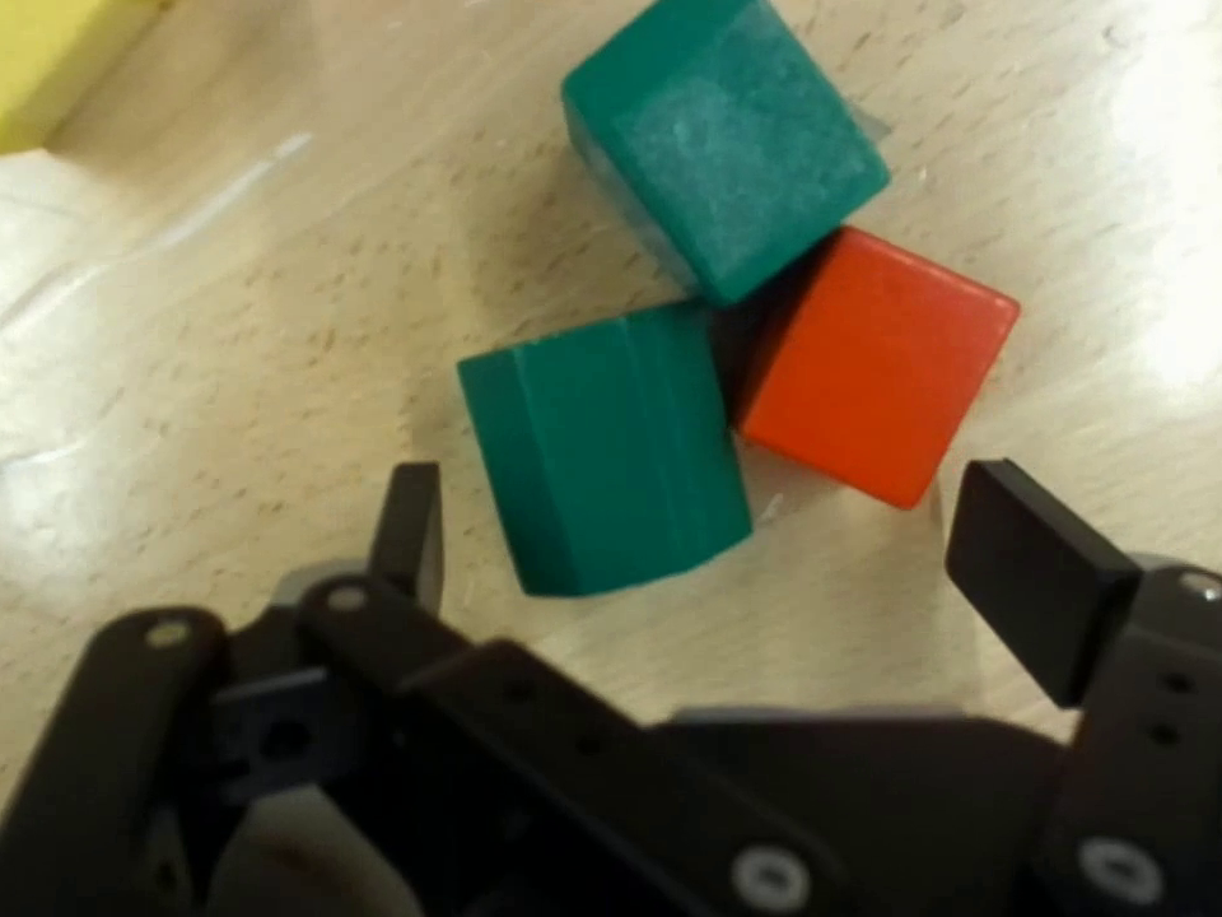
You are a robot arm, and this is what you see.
To touch the dark green block at pixel 609,452 and then the red block at pixel 882,363, should the gripper travel to the right or left?
right
Suppose the red block at pixel 882,363 and a cup placed at the exact middle of the image trade positions. Which way does the cup travel, right or left?
right
If rows were numbered upward starting from the bottom edge, which of the teal block at pixel 730,140 or the dark green block at pixel 609,452 would be in a lower-numbered row?
the dark green block
